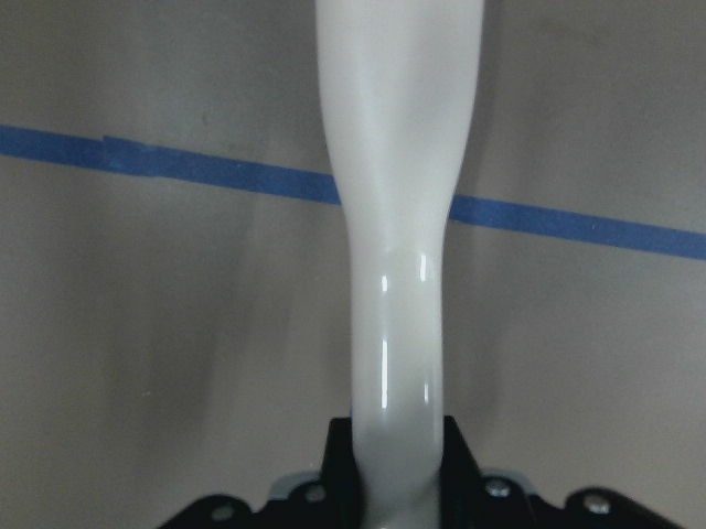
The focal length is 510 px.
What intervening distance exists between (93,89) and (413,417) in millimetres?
142

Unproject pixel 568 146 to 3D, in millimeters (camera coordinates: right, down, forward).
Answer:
(73, -40, 178)

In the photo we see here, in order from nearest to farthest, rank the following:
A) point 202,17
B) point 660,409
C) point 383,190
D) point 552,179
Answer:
point 383,190 < point 202,17 < point 552,179 < point 660,409

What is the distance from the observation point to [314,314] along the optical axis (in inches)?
7.48

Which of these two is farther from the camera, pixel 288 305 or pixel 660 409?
pixel 660 409

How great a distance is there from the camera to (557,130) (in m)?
0.18

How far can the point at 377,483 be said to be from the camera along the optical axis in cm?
12.3

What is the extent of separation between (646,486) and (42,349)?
0.25 m

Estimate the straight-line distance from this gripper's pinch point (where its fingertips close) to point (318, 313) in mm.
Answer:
57

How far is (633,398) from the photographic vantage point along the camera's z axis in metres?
0.21

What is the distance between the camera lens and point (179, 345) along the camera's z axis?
0.624 feet

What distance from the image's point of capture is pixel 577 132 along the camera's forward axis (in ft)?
0.58

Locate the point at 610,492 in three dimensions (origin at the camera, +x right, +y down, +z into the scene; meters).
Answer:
(0.053, 0.049, 0.107)

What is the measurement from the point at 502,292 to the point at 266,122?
10.5 centimetres

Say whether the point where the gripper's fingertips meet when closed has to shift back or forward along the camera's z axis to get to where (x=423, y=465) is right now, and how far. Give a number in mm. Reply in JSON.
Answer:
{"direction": "back", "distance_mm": 36}

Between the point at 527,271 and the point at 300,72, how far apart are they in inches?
4.25

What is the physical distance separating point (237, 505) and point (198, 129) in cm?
11.7

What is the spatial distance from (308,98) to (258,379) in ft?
0.35

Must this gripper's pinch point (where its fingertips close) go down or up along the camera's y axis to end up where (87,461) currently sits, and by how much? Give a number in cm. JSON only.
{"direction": "down", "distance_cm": 2.0}

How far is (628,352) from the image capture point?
0.20 metres

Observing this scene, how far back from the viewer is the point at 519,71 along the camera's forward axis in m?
0.17

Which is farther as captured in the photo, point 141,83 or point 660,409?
point 660,409

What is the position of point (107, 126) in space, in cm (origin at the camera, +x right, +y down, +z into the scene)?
(-8.3, -4.4, 16.7)

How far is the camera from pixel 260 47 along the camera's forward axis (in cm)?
16.3

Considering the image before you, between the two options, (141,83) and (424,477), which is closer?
(424,477)

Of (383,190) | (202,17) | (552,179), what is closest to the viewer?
(383,190)

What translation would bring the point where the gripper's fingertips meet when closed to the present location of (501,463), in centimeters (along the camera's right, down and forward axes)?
(4.9, 2.5, 5.5)
